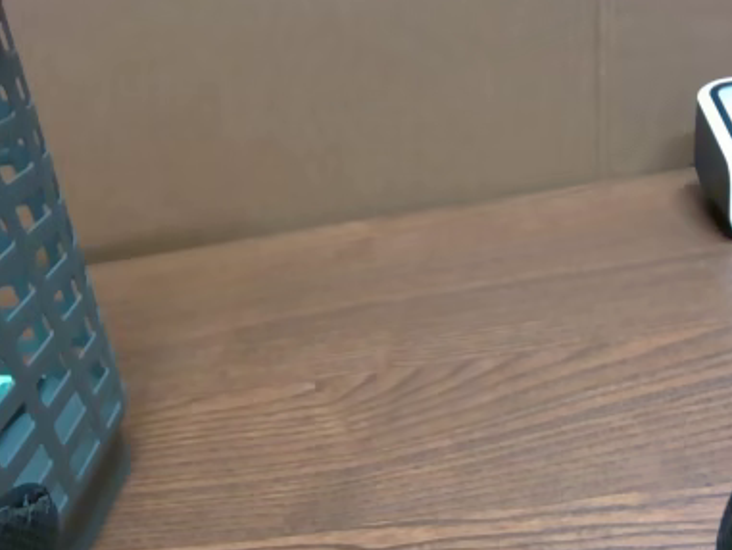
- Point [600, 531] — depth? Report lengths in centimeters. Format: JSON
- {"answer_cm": 27.0}
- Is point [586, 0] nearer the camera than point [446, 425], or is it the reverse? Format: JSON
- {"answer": "point [446, 425]"}
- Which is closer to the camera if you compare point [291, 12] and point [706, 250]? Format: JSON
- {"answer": "point [706, 250]"}
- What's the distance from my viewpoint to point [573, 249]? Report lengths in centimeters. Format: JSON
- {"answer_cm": 49.6}
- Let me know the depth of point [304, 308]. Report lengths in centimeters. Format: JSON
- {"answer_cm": 49.8}
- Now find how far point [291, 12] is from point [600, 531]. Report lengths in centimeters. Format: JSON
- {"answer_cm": 48.3}
